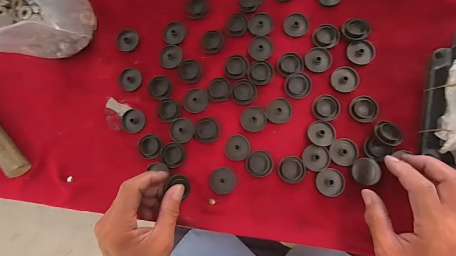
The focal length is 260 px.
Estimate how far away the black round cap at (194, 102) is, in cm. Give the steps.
Edges: (183, 100), (208, 100)
Actual size ≈ 3.4 cm
Size in the image = 208 − 183 = 25 px
Distance = focal length × actual size ÷ size in the image = 260 × 3.4 ÷ 25 = 35.4 cm
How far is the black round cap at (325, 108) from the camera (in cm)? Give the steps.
Edges: (311, 107), (340, 108)
Actual size ≈ 3.6 cm
Size in the image = √((340 − 311)² + (108 − 107)²) = 29 px
Distance = focal length × actual size ÷ size in the image = 260 × 3.6 ÷ 29 = 32.3 cm
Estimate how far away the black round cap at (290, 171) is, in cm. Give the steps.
Edges: (291, 156), (291, 183)
Actual size ≈ 3.5 cm
Size in the image = 183 − 156 = 27 px
Distance = focal length × actual size ÷ size in the image = 260 × 3.5 ÷ 27 = 33.7 cm
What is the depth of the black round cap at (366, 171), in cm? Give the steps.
Edges: (351, 171), (381, 171)
Actual size ≈ 3.6 cm
Size in the image = 381 − 351 = 30 px
Distance = focal length × actual size ÷ size in the image = 260 × 3.6 ÷ 30 = 31.2 cm
